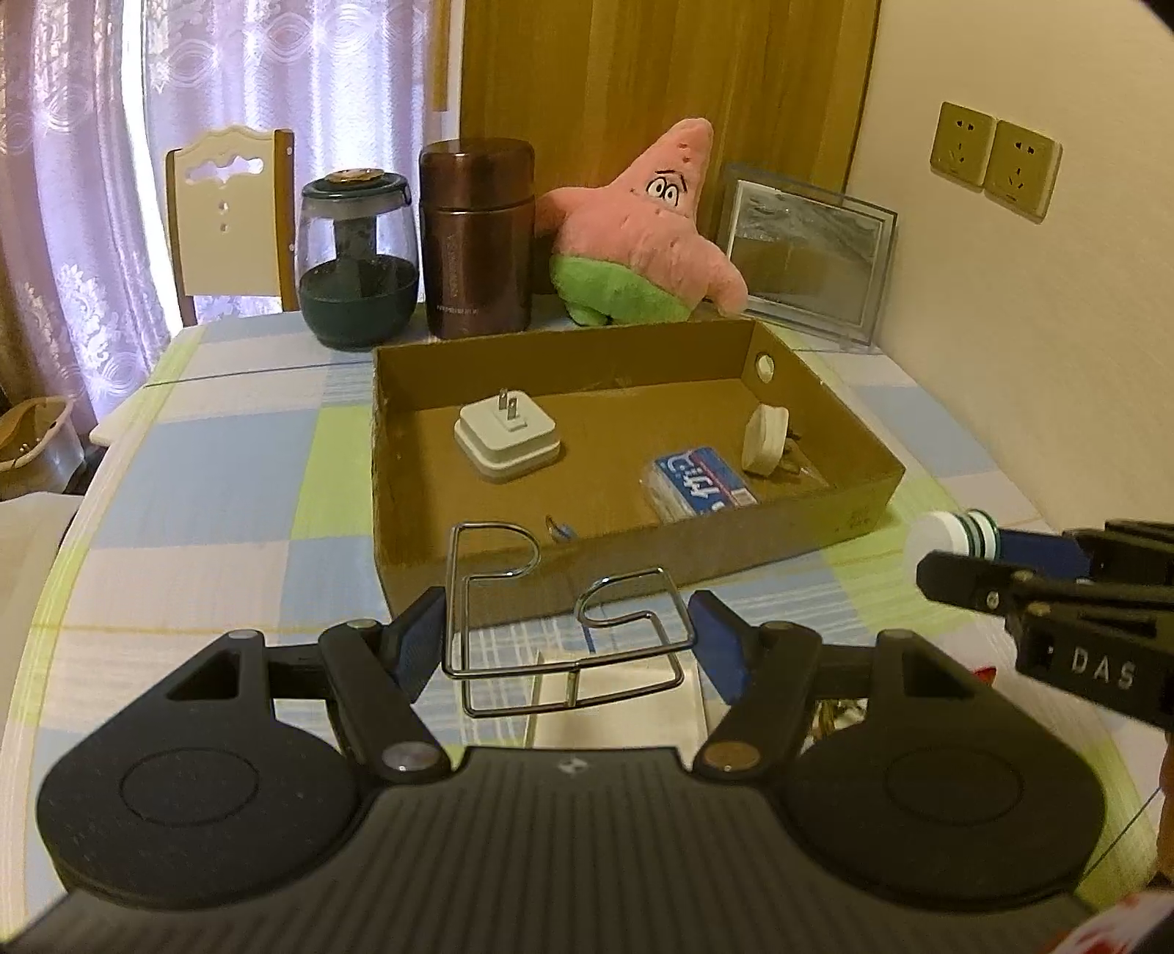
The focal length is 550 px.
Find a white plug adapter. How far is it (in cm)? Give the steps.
Pixel: (507, 435)
Edge pixels: (464, 452), (550, 417)
Span in pixels = √((550 − 464)² + (452 − 417)²) = 93 px
Real span ≈ 6.5 cm
Depth = focal length × real span ÷ span in pixels = 550 × 6.5 ÷ 93 = 38.4 cm
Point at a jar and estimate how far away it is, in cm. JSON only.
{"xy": [356, 230], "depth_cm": 43.6}
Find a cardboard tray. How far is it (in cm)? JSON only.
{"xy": [629, 395], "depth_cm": 46.9}
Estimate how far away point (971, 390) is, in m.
0.477
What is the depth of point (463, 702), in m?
0.245
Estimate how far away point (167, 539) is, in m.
0.302
